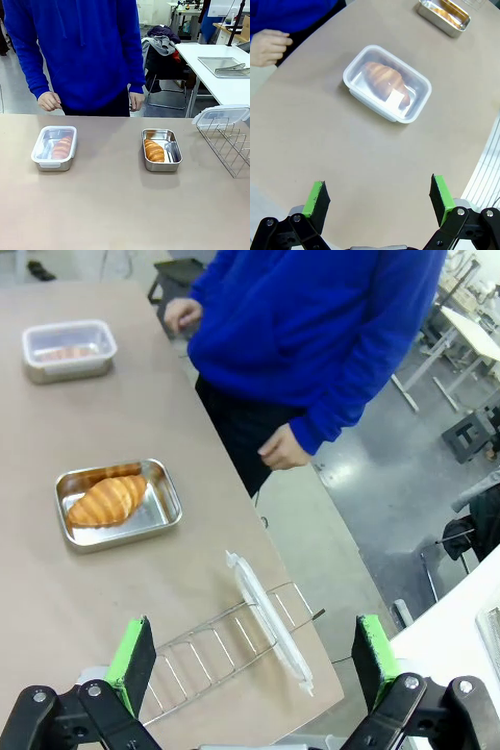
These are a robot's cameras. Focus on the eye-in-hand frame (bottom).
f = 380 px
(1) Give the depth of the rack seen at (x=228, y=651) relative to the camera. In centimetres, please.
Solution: 56 centimetres
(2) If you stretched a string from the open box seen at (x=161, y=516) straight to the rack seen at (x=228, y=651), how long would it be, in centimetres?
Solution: 25 centimetres
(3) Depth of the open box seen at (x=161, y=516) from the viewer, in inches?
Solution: 25 inches
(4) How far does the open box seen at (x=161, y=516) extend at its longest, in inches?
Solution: 8 inches
